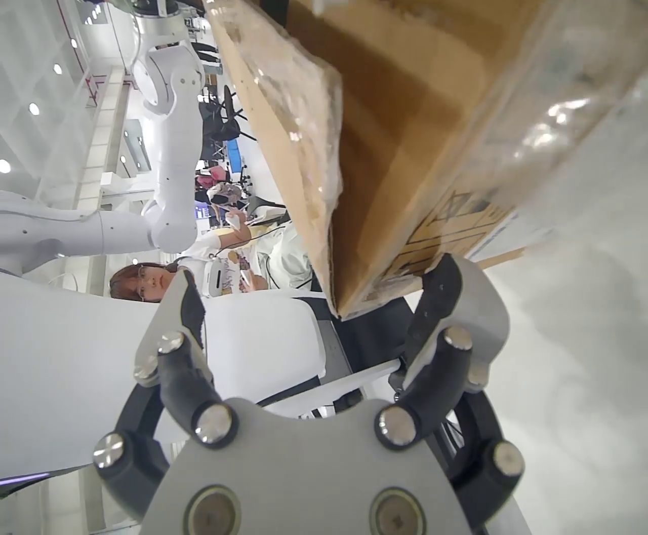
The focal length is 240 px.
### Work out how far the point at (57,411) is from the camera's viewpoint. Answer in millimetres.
246

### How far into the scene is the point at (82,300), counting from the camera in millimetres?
332

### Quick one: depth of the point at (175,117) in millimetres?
390

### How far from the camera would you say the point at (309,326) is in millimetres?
432

